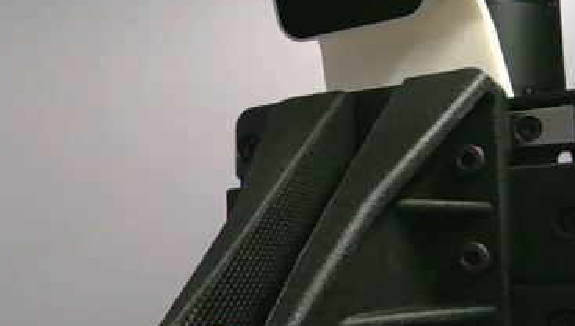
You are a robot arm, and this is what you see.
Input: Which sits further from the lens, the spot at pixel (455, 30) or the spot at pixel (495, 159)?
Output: the spot at pixel (455, 30)
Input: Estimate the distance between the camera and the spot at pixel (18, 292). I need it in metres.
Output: about 0.856 m
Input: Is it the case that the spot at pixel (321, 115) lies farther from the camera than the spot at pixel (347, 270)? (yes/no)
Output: yes
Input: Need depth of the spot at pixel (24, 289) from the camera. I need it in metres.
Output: about 0.854 m
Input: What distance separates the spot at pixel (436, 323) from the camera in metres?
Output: about 0.133 m
